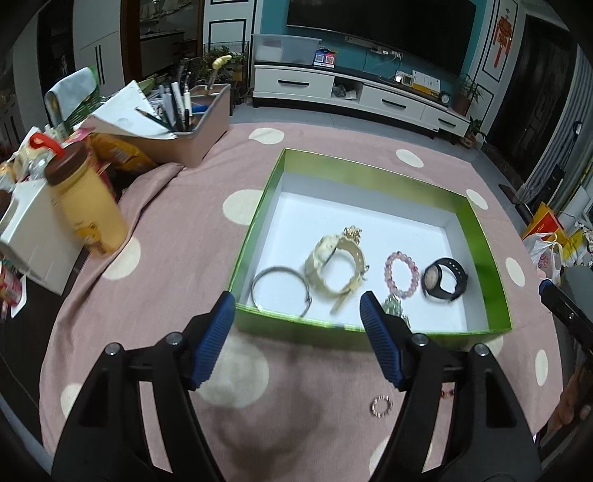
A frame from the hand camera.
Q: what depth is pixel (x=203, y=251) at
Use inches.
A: about 9.7 in
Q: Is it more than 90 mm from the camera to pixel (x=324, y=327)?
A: yes
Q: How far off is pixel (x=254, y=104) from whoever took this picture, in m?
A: about 1.587 m
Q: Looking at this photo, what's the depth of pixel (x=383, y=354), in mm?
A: about 78 mm
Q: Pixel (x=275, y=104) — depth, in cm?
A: about 160.8 cm
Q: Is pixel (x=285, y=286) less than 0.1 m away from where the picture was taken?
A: no
